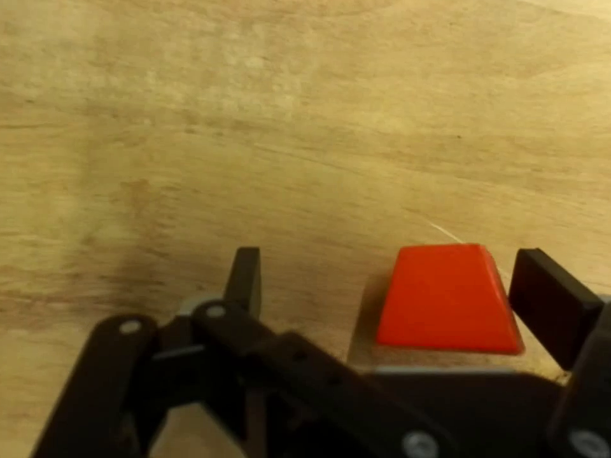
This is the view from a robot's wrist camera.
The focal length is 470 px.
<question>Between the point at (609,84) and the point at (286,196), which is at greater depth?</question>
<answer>point at (609,84)</answer>
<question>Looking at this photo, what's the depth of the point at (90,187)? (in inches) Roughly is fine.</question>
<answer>6</answer>
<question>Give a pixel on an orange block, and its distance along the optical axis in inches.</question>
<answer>(449,299), 6 inches</answer>
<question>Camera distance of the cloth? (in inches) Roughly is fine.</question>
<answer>Can't see any cloth</answer>
